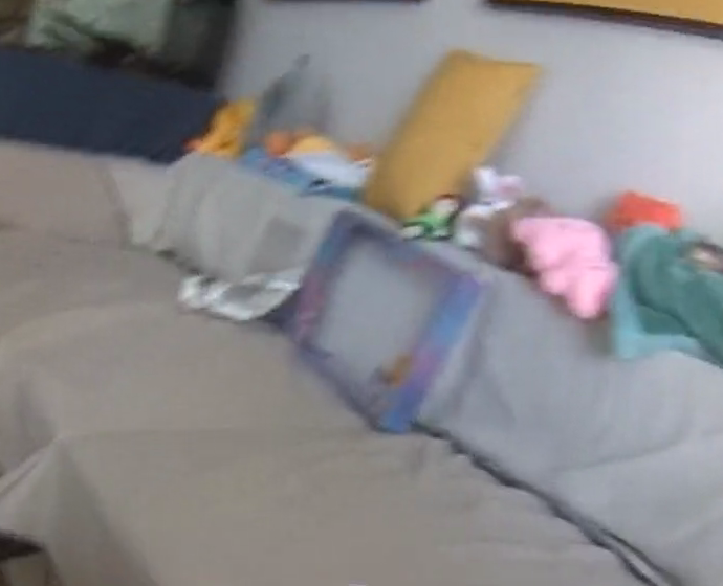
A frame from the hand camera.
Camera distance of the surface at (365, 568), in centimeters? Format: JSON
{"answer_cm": 72.5}

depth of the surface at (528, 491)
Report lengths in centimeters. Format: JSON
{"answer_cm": 105.7}

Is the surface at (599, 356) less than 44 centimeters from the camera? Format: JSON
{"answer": false}

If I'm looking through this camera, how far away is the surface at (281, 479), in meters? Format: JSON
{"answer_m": 0.888}

